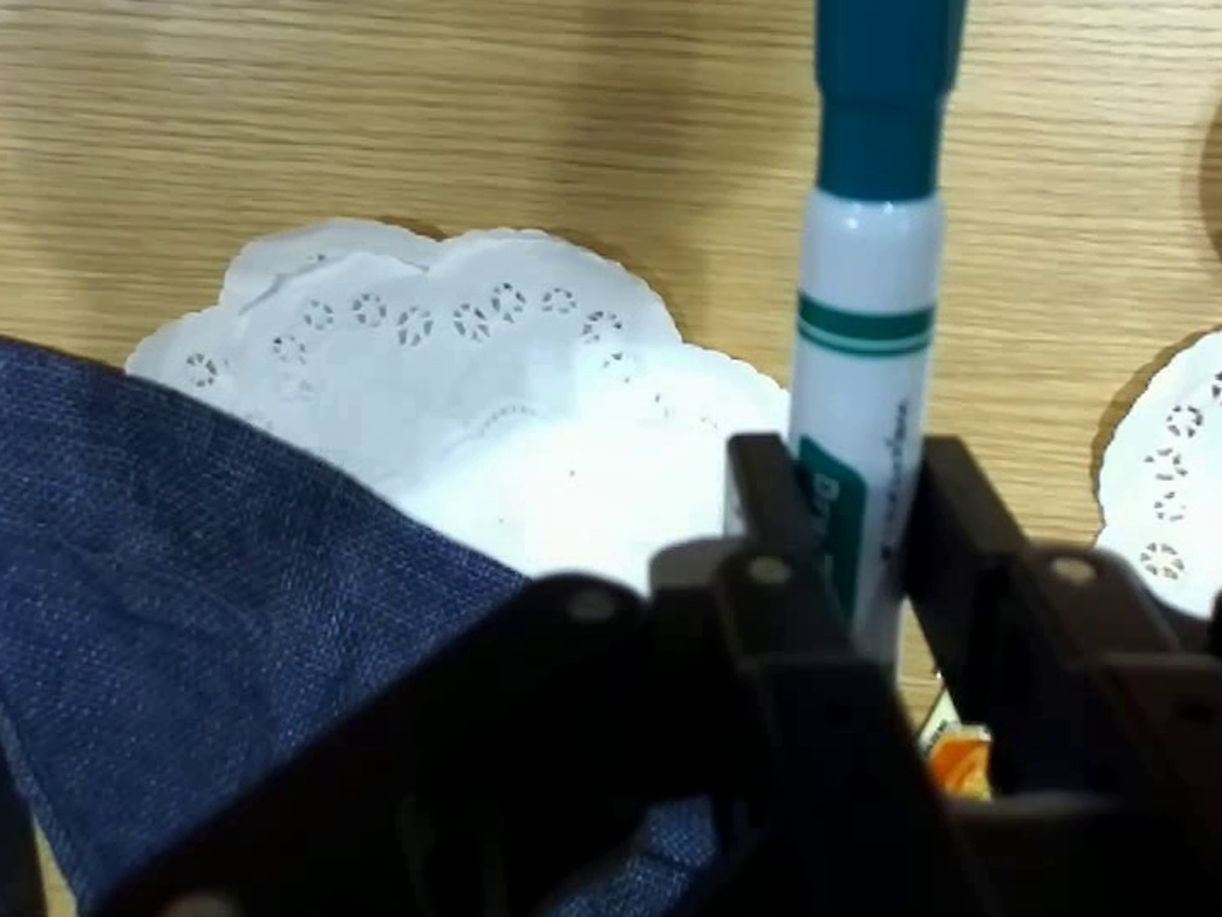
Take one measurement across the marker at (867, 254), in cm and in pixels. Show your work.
Real size ≈ 1.6 cm
Endpoints: (802, 247), (939, 262)
Size in pixels = √((939 − 802)² + (262 − 247)²) = 138 px
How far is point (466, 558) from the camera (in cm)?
43.7
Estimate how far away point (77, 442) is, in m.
0.436
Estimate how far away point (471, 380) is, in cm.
41.8
